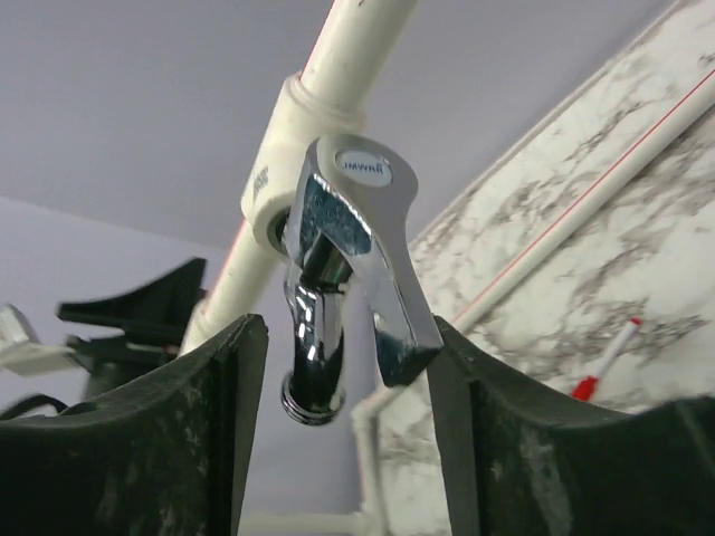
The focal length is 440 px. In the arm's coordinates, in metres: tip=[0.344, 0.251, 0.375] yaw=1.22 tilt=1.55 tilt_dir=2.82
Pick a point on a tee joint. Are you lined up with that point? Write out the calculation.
Tee joint: at (296, 123)
Where the gripper would land if lowered straight down: right of the image
Error right in the image ≈ 0.032 m (as if seen from straight overhead; perspective puts the point's pixel left of the landing spot)
Error up in the image ≈ 0.052 m
Image right, in the arm's axes = (cos(yaw), sin(yaw)) = (cos(1.22), sin(1.22)) = (0.344, 0.939)
Image up, in the arm's axes = (-sin(yaw), cos(yaw)) = (-0.939, 0.344)
Move = error right · image right + error up · image up = 0.032 · (0.344, 0.939) + 0.052 · (-0.939, 0.344) = (-0.038, 0.048) m
Target = tip + move = (0.344, 0.251) + (-0.038, 0.048) = (0.306, 0.299) m
Length of the move = √((-0.038)² + 0.048²) = 0.061 m
Lined up (within 0.02 m)? 0.061 ≥ 0.02, so no
